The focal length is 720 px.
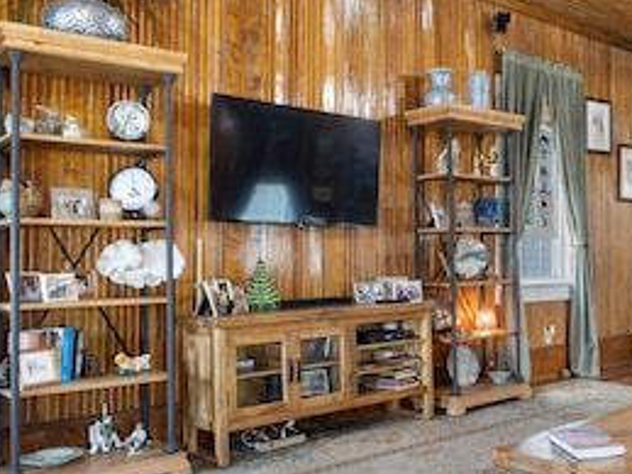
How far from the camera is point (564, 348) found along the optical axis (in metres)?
6.08

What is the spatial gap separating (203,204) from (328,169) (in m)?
0.81

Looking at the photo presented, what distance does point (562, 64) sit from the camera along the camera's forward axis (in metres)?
6.17

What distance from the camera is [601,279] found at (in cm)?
651

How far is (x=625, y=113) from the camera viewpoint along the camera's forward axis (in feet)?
22.3

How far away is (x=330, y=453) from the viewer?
3.92 m

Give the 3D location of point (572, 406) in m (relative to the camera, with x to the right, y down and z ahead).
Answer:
(1.78, 1.17, 4.76)

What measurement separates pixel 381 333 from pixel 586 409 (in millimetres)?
1503

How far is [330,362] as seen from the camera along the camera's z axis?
4.26m

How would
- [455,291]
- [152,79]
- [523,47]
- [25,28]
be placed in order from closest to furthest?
[25,28], [152,79], [455,291], [523,47]

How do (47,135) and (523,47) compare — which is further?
(523,47)

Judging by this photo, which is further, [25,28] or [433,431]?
[433,431]

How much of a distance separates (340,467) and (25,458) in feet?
4.86

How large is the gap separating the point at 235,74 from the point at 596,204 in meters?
3.77

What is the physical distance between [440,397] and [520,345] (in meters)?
0.90

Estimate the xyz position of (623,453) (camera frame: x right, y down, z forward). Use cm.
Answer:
(94, 66, 207)

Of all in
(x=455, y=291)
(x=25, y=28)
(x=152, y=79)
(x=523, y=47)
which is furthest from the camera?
(x=523, y=47)

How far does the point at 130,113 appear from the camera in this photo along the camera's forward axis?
12.5ft

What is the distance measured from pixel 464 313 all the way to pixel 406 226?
0.82 metres

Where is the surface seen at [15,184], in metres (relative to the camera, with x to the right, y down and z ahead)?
(-1.24, -0.21, 3.26)

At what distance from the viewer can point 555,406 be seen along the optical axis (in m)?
4.78

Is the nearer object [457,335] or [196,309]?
[196,309]

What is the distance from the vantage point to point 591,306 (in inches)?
235
